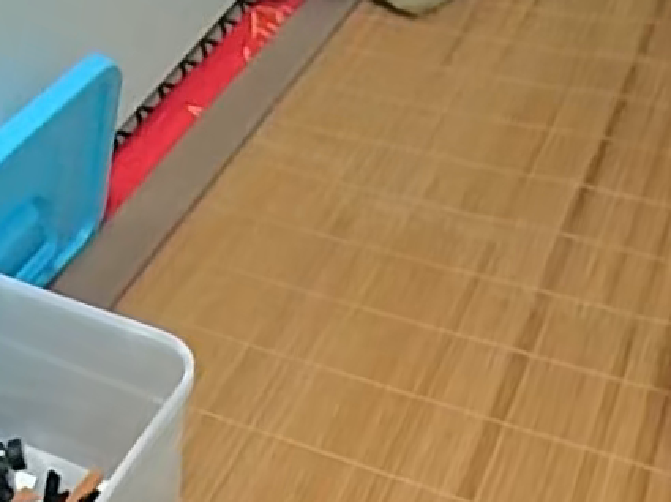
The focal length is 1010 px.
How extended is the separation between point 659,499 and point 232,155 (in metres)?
0.387

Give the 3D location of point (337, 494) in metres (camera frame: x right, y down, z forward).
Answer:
(0.001, 0.129, 0.528)

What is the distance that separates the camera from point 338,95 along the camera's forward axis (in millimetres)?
823

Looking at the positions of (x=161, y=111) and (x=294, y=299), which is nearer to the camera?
(x=294, y=299)

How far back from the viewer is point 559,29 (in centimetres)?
91.5

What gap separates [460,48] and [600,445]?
0.430 m

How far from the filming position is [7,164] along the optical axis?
1.720 feet

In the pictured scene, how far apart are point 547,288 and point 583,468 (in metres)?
0.144

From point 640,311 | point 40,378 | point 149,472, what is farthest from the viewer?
point 640,311

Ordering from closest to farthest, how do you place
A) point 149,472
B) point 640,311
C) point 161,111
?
point 149,472
point 640,311
point 161,111

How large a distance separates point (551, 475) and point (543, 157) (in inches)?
11.59

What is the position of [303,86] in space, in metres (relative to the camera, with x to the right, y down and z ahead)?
(-0.028, -0.131, 0.834)

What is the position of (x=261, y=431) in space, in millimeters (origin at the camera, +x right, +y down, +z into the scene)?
(-42, 102, 561)

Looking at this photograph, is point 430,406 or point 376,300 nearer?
point 430,406

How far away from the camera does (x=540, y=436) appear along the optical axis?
0.563 metres

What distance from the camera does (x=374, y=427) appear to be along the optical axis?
56.4 cm

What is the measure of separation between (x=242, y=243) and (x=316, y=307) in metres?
0.078

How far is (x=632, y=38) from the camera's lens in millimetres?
898

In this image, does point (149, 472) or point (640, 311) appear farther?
point (640, 311)

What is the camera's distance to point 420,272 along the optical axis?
2.192 feet

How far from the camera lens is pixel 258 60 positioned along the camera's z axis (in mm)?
863

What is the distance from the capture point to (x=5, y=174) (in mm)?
527

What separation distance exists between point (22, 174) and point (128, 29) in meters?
0.161
